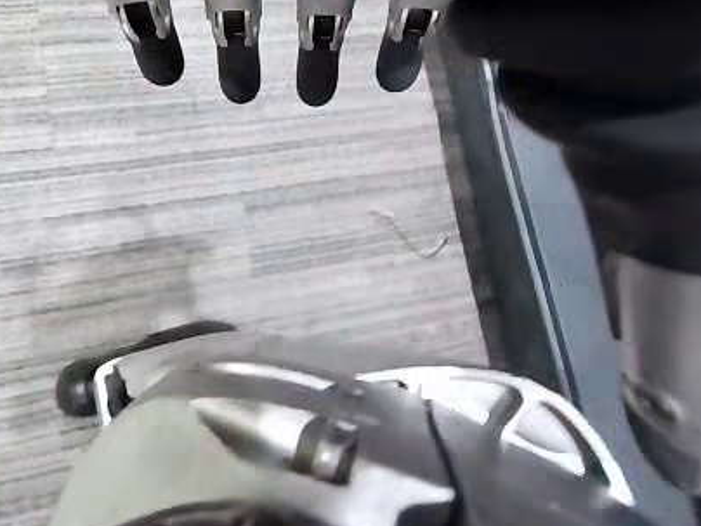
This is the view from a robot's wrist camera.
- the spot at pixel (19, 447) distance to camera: 20.7 in
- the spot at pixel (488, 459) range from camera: 5.3 in
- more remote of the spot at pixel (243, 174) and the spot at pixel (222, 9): the spot at pixel (243, 174)
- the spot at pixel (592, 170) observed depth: 2.9 in
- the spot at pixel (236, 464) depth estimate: 5.0 in
